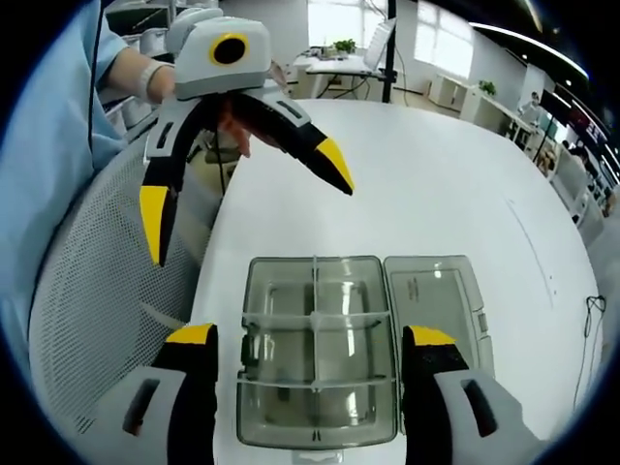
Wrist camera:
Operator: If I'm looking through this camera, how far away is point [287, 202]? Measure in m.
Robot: 0.281 m
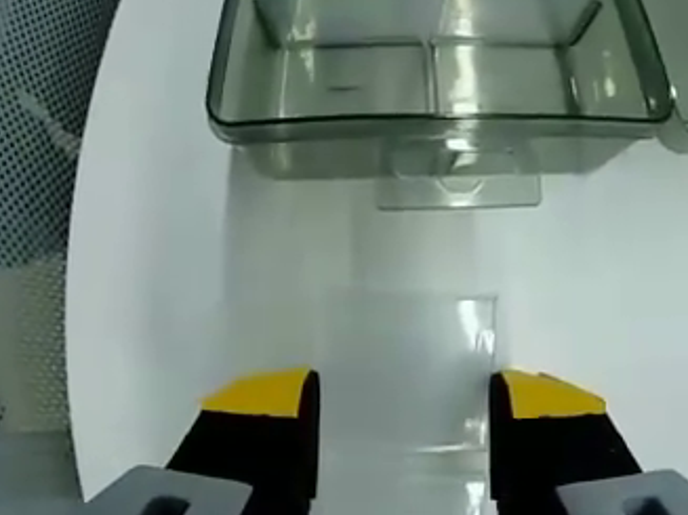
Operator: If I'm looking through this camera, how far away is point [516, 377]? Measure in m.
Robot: 0.103 m
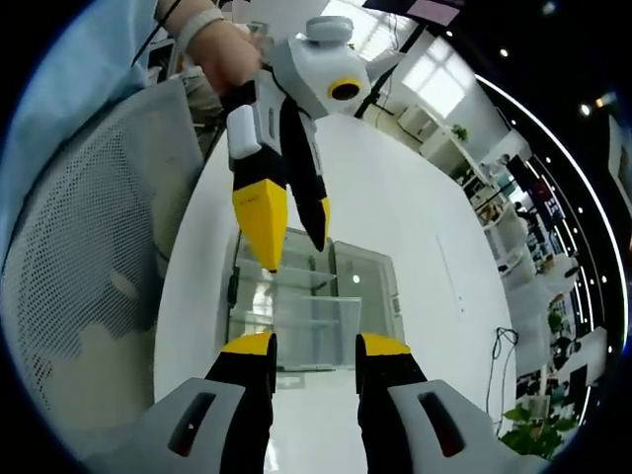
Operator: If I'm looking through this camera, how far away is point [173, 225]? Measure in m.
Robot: 0.257 m
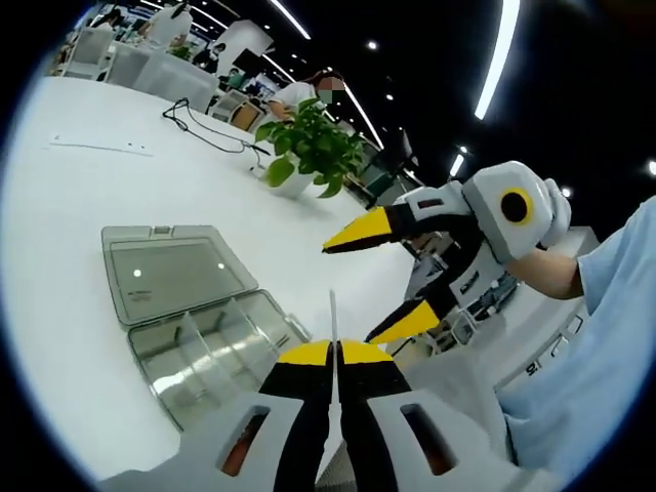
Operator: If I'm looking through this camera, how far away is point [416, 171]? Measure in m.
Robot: 5.121 m
